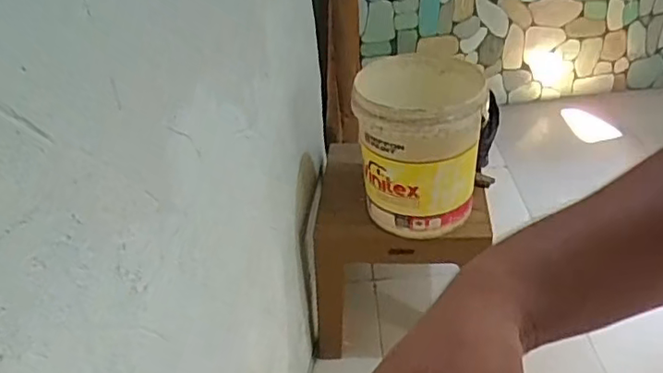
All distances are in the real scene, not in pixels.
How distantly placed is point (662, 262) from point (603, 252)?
0.121 feet

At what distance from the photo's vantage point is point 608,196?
32.0 centimetres

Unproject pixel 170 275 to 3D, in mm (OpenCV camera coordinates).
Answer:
(-204, 113, 761)

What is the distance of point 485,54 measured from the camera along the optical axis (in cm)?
263.6

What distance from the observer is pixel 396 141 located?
4.274 ft

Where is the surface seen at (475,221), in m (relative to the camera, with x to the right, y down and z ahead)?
(0.364, 0.088, 1.522)

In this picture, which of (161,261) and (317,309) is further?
(317,309)

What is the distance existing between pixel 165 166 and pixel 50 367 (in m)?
0.29

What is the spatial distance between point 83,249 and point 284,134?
0.76 meters

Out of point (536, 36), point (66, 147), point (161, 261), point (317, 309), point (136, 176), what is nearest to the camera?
point (66, 147)

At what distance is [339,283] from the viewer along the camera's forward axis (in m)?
1.65

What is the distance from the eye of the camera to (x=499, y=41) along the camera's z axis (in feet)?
8.56

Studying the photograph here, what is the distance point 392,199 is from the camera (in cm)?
142.2

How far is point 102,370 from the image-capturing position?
2.001 ft

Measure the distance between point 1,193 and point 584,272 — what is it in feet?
1.35

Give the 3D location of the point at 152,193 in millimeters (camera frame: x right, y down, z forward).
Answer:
(-213, 8, 715)

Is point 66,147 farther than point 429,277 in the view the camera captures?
No

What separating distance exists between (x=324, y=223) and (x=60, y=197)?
3.362 ft

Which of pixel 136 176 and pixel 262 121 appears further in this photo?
pixel 262 121

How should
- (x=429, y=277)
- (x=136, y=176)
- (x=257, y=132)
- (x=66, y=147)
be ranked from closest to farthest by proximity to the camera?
(x=66, y=147) < (x=136, y=176) < (x=257, y=132) < (x=429, y=277)

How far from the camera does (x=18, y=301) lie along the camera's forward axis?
483 mm

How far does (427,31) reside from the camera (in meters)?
2.42

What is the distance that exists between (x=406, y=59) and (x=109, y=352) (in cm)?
101.1
